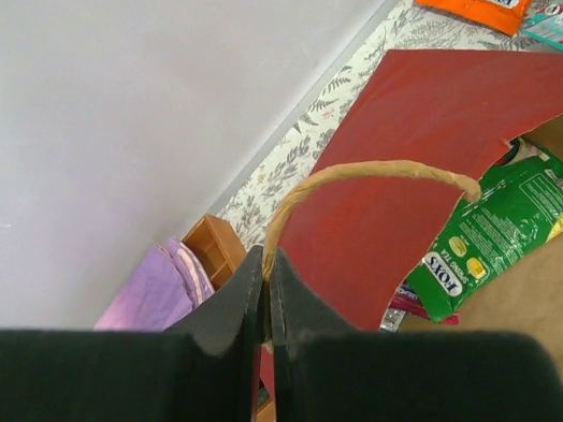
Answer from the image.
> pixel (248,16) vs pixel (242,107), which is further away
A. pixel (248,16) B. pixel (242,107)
B. pixel (242,107)
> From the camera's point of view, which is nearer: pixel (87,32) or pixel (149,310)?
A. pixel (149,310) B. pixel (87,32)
B. pixel (87,32)
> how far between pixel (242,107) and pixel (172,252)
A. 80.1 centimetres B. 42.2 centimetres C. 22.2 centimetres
C. 22.2 centimetres
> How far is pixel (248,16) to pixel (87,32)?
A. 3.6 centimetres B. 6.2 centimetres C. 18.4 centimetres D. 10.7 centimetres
C. 18.4 centimetres
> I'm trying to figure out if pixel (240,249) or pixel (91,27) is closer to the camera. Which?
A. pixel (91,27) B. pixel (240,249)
A. pixel (91,27)
